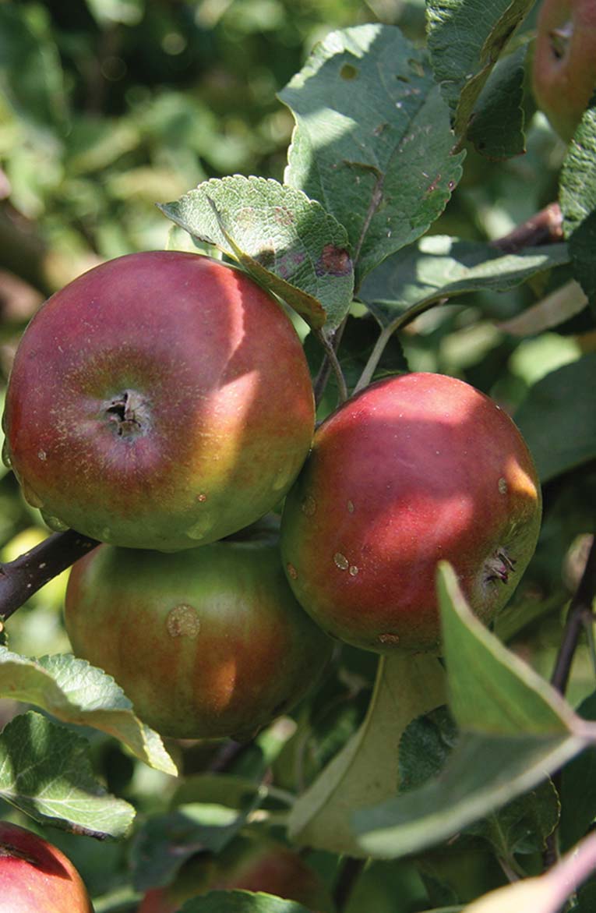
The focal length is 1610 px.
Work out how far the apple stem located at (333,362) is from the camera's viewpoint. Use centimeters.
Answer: 44.0 cm
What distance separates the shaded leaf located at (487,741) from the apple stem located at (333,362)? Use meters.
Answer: 0.148 m
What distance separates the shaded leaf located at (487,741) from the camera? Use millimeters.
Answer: 320 mm
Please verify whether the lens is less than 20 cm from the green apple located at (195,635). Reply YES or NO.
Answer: NO
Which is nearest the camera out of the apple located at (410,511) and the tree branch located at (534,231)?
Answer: The apple
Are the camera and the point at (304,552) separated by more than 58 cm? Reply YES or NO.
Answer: NO
